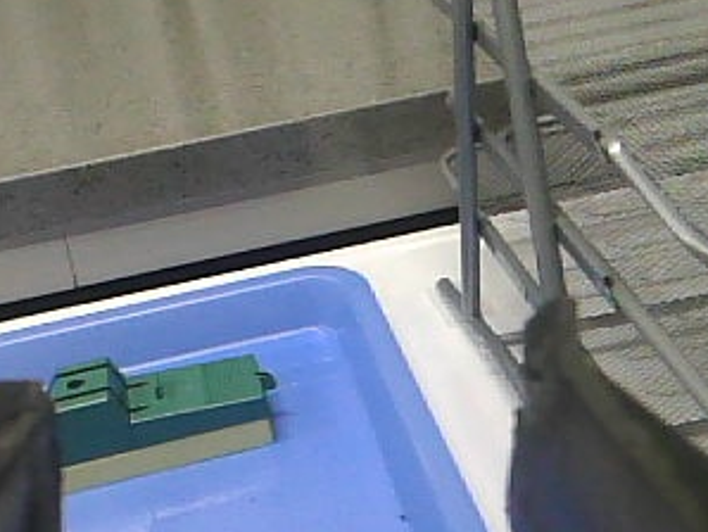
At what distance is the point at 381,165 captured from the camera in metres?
0.744

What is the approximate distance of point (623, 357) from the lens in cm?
58.6

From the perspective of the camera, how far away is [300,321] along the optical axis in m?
0.672

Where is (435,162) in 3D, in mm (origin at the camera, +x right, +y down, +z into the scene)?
(53, -67, 751)

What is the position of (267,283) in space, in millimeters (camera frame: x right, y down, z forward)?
(-50, 10, 668)

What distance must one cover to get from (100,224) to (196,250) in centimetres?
6.4

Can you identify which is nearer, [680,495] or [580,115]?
[680,495]

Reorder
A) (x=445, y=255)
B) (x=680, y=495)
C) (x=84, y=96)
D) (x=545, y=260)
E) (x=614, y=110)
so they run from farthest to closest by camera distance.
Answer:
(x=84, y=96)
(x=445, y=255)
(x=614, y=110)
(x=545, y=260)
(x=680, y=495)

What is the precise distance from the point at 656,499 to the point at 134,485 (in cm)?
50.5

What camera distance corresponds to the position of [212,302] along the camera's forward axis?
2.178 ft

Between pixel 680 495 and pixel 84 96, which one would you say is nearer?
pixel 680 495

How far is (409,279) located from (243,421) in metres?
0.179

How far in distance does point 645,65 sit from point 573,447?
1.544ft

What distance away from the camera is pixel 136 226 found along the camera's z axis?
0.733 metres

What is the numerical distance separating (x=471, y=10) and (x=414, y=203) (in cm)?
25.7

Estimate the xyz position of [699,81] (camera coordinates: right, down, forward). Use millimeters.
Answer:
(153, -82, 524)

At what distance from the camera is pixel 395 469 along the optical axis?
0.542 metres

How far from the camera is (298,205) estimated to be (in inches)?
29.45

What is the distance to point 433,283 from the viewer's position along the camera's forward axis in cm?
70.5

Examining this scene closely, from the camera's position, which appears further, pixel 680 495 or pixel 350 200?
pixel 350 200

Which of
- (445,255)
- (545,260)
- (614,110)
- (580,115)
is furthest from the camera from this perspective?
(445,255)

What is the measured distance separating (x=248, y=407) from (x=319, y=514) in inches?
2.62

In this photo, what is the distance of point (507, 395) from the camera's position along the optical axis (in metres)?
0.601
